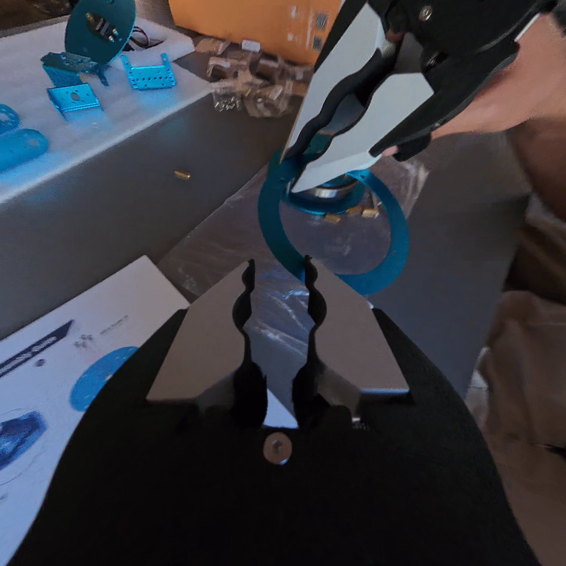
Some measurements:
Prompt: How far does pixel (247,74) sit from pixel (234,141)? (in cm)
Response: I'd say 12.7 cm.

Prompt: Could you work out the distance between pixel (61,358) and pixel (536,301)? (in cm)
Response: approx 56.0 cm

Prompt: Depth reading at pixel (247,74)? (in cm)
Response: Approximately 34.0 cm.

Prompt: Where along the depth axis is pixel (114,402), counting from the camera? (in cm)
Response: Close to 6.2 cm.

